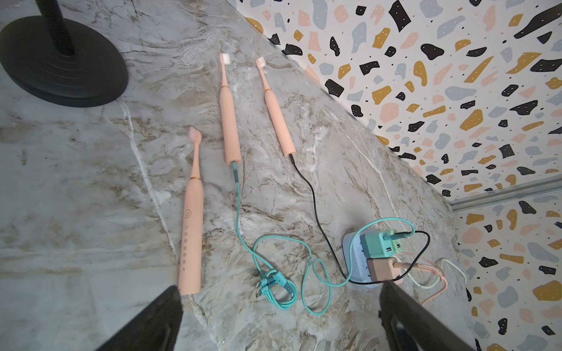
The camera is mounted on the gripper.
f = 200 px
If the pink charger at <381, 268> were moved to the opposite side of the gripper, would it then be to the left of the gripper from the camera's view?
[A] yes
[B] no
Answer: A
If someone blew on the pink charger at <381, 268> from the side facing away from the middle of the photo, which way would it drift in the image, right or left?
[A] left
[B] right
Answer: A
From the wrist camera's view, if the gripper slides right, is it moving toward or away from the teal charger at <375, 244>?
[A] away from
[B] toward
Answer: B
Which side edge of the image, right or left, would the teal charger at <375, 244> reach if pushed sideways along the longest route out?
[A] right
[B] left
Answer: B
